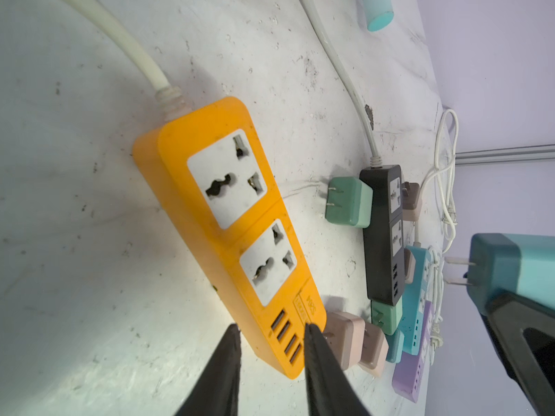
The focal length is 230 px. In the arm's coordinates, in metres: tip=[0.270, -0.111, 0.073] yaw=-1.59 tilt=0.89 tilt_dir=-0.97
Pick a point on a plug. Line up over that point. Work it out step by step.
Plug: pixel (539, 273)
Where the gripper would land: (202, 299)
Offset right in the image ≈ 0.113 m
Offset up in the image ≈ 0.017 m
Image right, in the arm's axes = (cos(yaw), sin(yaw)) = (cos(-1.59), sin(-1.59)) = (-0.019, -1.000)
Image up, in the arm's axes = (-sin(yaw), cos(yaw)) = (1.000, -0.019)
Move = offset right × image right + offset up × image up = 0.113 × (-0.019, -1.000) + 0.017 × (1.000, -0.019) = (0.015, -0.113) m
Goal = tip + move = (0.270, -0.111) + (0.015, -0.113) = (0.285, -0.224) m
Length of the move = √(0.015² + (-0.113)²) = 0.114 m
Lined up before moving (within 0.02 m)? 0.114 ≥ 0.02, so no
